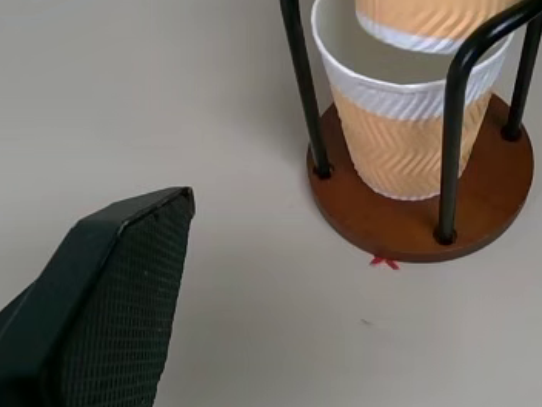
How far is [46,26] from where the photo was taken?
1.227 ft

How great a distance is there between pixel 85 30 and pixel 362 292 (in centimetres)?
23.3

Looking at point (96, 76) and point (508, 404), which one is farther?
point (96, 76)

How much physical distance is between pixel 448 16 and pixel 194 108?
171 millimetres

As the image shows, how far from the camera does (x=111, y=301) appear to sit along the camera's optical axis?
0.243 ft

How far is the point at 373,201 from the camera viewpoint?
0.271 m

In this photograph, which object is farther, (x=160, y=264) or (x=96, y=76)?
(x=96, y=76)

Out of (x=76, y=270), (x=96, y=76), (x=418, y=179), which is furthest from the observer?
(x=96, y=76)

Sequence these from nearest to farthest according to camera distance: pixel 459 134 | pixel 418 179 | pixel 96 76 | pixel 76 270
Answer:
pixel 76 270 < pixel 459 134 < pixel 418 179 < pixel 96 76

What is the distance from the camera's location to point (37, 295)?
7.0cm

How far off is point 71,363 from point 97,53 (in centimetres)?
31.7

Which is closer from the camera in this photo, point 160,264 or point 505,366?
point 160,264

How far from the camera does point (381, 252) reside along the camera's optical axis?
0.262m

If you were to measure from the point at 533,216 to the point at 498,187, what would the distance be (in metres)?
0.021

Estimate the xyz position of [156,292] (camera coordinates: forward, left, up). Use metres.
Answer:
(0.088, 0.016, -0.012)

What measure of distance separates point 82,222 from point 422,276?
0.653ft

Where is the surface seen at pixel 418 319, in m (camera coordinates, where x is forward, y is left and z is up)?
(0.250, -0.061, -0.048)

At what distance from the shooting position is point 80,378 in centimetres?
6.7

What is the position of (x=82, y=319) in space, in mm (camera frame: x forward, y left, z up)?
(68, 20, -12)

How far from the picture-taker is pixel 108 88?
34.0 cm

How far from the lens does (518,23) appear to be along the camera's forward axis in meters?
0.167

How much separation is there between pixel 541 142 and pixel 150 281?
0.809 feet

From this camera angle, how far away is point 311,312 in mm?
259
